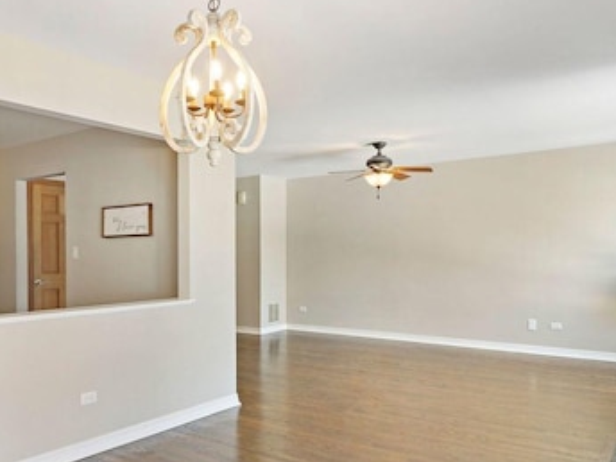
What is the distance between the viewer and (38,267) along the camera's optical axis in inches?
242

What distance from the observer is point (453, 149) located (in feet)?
23.8

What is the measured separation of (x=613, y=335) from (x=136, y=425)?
18.7ft

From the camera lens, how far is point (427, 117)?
5.48 metres

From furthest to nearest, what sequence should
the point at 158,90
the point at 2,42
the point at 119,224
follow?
the point at 119,224 > the point at 158,90 > the point at 2,42

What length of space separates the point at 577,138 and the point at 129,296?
201 inches

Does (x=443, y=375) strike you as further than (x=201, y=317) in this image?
Yes

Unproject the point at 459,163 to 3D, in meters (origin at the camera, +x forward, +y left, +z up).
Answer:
(8.08, -1.97, 0.87)

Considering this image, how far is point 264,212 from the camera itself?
9013 mm

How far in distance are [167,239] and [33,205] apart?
244cm

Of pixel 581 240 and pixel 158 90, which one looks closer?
pixel 158 90

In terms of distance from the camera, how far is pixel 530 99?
16.3 ft

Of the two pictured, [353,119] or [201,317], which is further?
[353,119]

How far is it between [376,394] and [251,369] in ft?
5.09

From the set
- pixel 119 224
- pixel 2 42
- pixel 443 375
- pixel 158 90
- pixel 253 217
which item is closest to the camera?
pixel 2 42

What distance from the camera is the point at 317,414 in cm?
449

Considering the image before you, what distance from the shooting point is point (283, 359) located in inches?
267

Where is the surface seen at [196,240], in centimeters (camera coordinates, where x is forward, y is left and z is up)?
(431, 87, -8)

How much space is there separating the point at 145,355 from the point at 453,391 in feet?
9.76

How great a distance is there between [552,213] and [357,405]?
13.2 feet

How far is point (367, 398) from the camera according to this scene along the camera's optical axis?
199 inches

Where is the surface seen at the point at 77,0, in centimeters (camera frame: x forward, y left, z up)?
(273, 112, 112)

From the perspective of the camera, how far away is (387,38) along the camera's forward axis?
346cm
